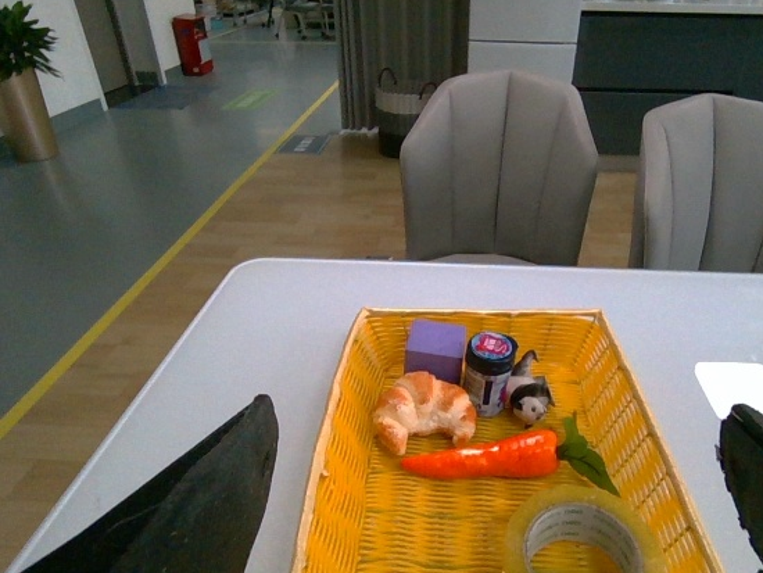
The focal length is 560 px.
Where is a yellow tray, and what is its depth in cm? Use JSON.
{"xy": [398, 548], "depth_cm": 43.1}
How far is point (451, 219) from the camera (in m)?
1.356
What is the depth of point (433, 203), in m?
1.311
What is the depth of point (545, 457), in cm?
47.9
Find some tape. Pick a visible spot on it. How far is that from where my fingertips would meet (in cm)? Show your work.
Where the fingertips would meet: at (491, 419), depth ~ 10.2 cm
Tape: at (590, 516), depth ~ 41.5 cm
Forward = object depth - fingertip depth = 41.5 - 10.2 = 31.3 cm
Right of the fingertips ~ 10.2 cm
Down from the fingertips ~ 14.0 cm
Straight-line distance = sqrt(forward**2 + right**2 + down**2) = sqrt(31.3**2 + 10.2**2 + 14.0**2) = 35.8 cm
